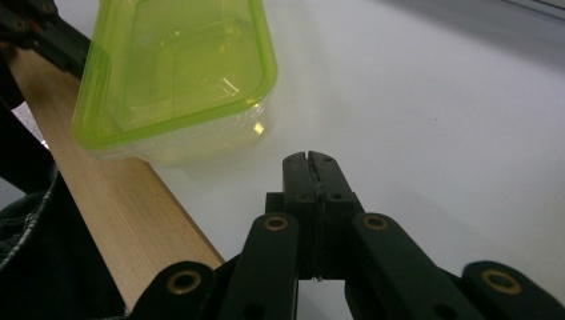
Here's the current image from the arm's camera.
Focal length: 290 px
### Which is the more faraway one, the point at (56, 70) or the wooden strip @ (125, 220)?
My answer is the point at (56, 70).

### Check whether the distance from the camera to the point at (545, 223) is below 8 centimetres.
No.

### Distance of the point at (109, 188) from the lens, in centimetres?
About 20.7 centimetres from the camera.

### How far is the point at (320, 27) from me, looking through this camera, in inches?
Roughly 8.6 inches.

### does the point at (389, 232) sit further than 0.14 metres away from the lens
No.

